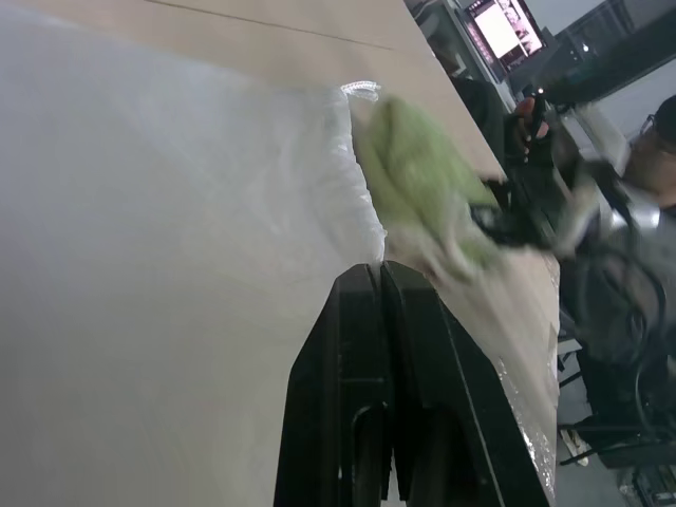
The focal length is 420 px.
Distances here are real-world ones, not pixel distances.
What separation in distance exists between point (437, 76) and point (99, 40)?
1.738 ft

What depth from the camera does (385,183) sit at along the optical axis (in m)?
0.283

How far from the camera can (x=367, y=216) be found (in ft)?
0.400

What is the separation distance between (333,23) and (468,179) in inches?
8.12

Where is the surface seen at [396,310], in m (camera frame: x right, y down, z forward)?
(0.010, 0.010, 0.073)

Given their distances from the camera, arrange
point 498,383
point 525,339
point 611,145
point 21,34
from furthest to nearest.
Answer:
point 525,339 > point 611,145 > point 21,34 > point 498,383

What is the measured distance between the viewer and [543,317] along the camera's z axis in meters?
0.477

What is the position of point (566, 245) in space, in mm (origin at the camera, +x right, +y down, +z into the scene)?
(154, -6, 278)

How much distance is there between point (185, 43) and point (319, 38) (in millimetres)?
162

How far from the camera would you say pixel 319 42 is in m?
0.335

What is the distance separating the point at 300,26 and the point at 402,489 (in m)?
0.337

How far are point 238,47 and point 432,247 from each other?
6.91 inches

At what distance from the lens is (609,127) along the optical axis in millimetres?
268

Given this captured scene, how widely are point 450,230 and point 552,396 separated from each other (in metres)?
0.223

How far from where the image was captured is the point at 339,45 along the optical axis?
36.4 cm

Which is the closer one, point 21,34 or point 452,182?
point 21,34

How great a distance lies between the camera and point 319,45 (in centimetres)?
33.1

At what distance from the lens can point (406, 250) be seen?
0.918 ft

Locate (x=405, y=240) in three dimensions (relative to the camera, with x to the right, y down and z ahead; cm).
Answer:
(4.5, -0.9, 28.1)

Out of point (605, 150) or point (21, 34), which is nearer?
point (21, 34)

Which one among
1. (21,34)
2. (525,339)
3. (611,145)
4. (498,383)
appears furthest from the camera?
(525,339)

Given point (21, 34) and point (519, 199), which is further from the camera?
point (519, 199)

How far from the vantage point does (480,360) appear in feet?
0.210
